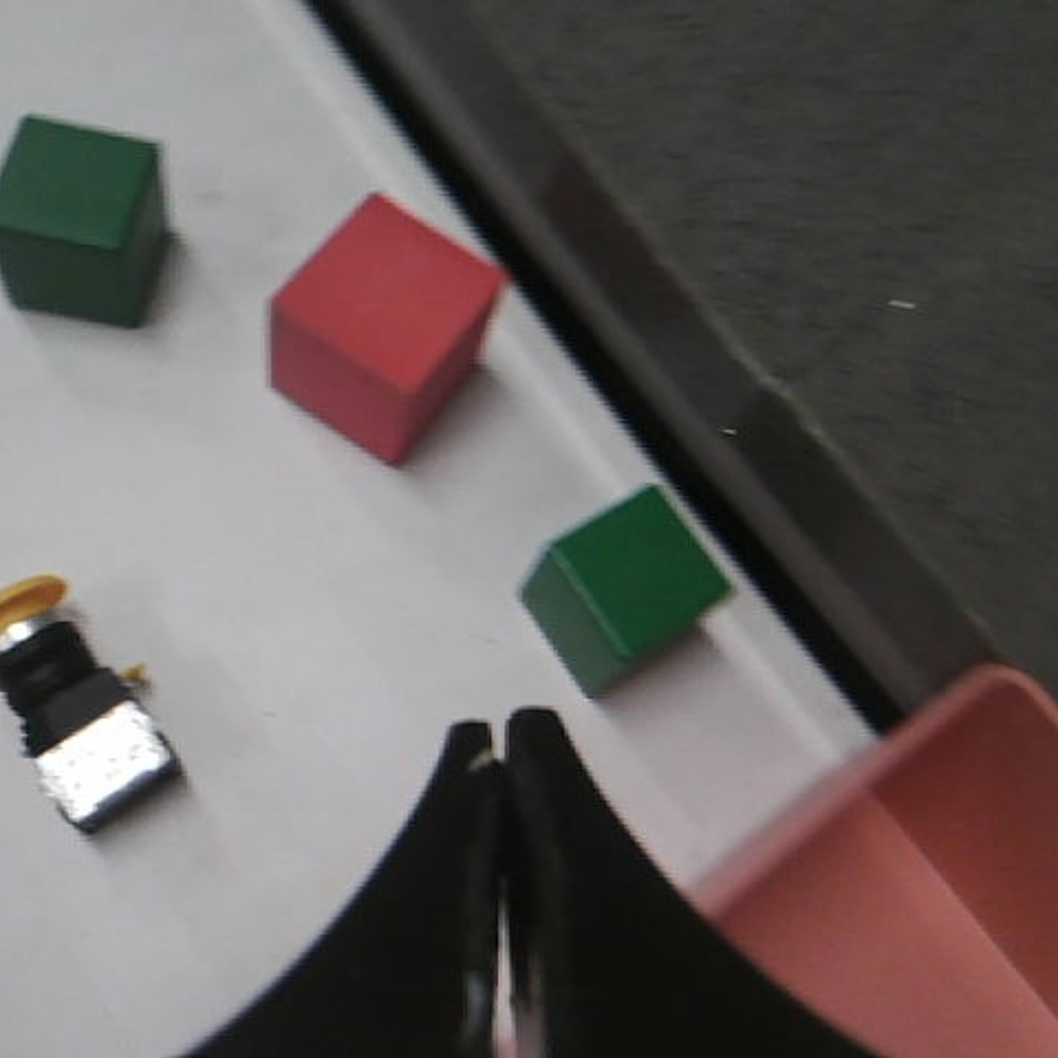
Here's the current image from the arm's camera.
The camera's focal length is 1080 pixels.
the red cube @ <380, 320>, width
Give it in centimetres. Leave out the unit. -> 7.4
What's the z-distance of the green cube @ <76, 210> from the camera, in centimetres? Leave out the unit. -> 36.9
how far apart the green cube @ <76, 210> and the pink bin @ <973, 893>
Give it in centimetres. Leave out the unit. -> 38.1
